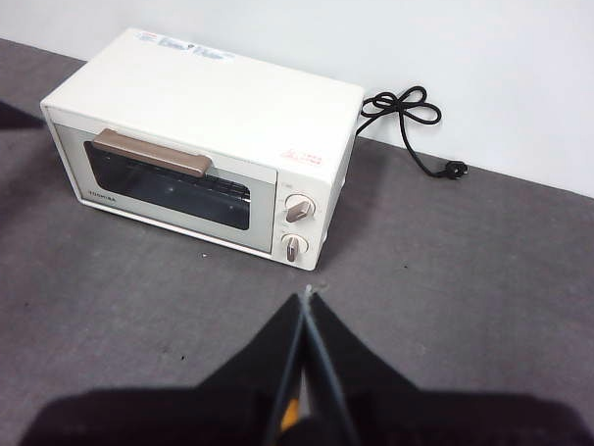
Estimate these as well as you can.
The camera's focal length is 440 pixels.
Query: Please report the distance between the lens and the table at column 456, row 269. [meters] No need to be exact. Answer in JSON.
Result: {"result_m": 0.69}
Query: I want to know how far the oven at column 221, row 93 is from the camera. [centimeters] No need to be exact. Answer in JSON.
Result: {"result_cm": 58}
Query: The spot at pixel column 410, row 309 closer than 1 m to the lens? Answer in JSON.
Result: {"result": true}
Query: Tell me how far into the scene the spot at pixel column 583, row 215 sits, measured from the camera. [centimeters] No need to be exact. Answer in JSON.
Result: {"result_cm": 80}
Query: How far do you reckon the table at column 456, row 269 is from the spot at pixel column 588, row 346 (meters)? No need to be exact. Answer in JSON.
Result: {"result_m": 0.21}
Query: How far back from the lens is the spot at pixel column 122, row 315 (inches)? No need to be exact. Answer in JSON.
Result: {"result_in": 23}
